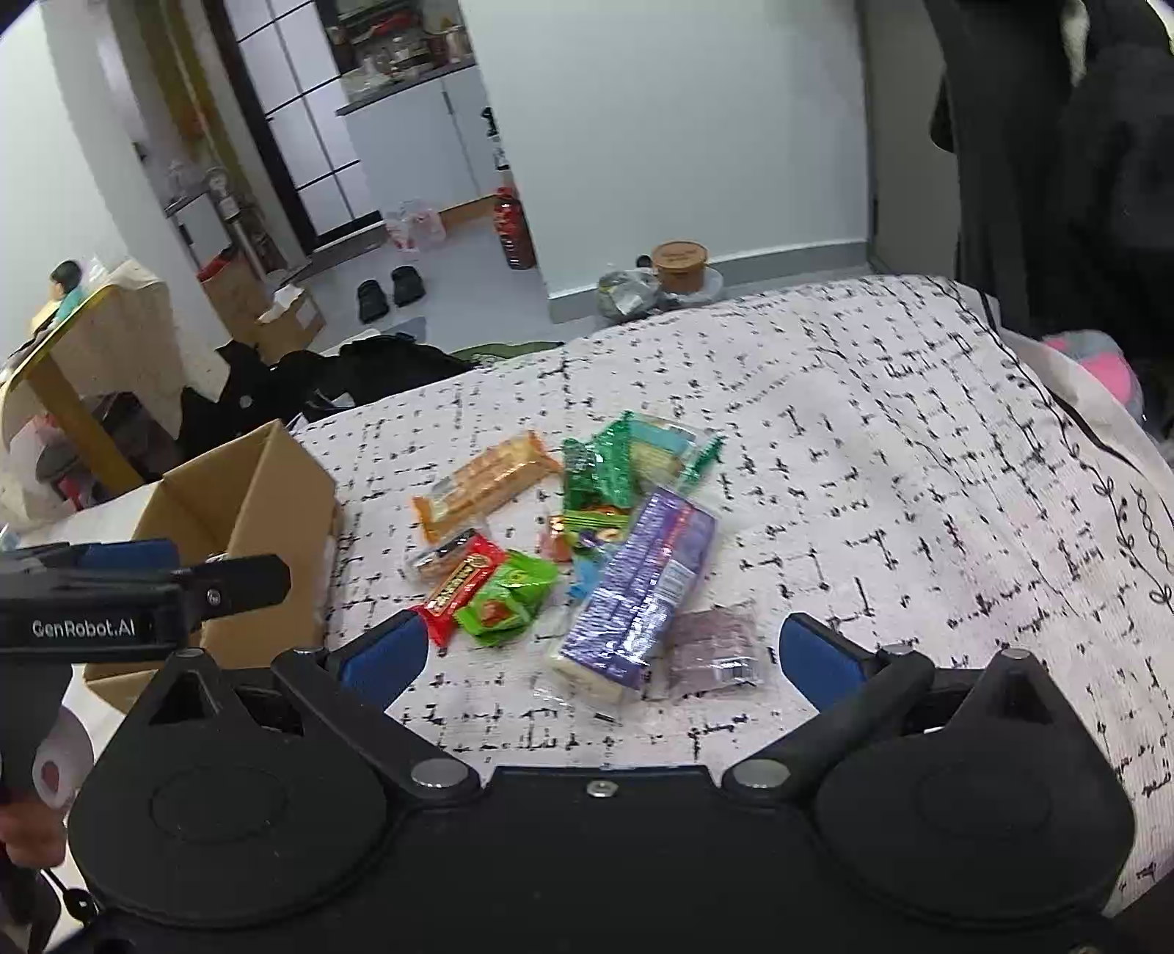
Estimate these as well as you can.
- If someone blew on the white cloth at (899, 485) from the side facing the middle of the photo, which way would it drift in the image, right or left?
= right
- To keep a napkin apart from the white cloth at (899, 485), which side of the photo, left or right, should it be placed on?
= left
